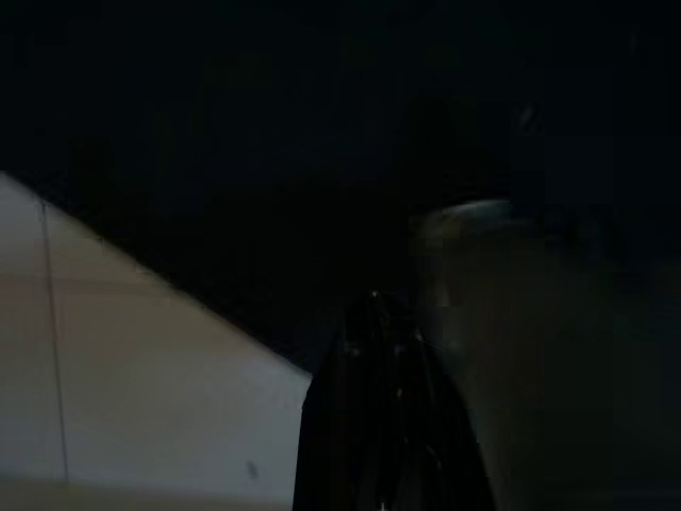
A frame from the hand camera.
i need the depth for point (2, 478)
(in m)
0.81
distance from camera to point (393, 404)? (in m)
0.08
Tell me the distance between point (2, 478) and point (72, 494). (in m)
0.14
